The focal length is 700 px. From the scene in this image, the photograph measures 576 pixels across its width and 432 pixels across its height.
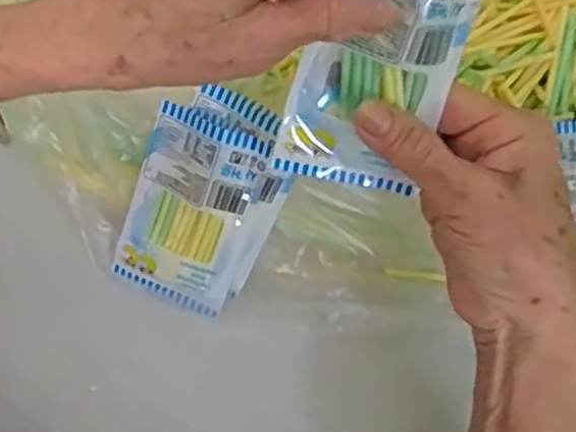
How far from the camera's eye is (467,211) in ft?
0.923

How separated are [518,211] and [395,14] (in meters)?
0.088

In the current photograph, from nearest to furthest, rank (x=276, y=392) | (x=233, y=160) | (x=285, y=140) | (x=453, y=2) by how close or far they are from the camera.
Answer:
(x=453, y=2)
(x=285, y=140)
(x=233, y=160)
(x=276, y=392)

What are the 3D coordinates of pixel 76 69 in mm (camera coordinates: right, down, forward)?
(-72, -50, 233)

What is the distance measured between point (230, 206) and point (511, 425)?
159 millimetres

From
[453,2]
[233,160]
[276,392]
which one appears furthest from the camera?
[276,392]

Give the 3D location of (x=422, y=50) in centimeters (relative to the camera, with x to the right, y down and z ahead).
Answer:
(5.2, -6.5, 28.6)

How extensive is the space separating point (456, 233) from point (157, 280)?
167 mm

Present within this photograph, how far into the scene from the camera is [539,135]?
0.955ft

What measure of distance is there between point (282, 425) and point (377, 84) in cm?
19.1

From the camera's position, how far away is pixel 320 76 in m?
0.303

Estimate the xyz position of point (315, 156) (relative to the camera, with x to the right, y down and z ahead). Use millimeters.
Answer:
(11, -26, 317)

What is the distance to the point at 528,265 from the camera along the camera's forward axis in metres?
0.276

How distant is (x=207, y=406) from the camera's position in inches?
15.31

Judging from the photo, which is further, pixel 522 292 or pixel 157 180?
pixel 157 180

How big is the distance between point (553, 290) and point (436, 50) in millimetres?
103

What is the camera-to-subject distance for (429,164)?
0.938 feet

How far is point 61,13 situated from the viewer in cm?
22.9

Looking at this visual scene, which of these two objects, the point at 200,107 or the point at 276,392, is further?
the point at 276,392

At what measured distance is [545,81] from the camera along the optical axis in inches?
16.38

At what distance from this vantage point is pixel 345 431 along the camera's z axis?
0.375 m

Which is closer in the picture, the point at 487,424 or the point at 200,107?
the point at 487,424

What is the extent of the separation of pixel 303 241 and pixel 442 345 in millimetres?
88
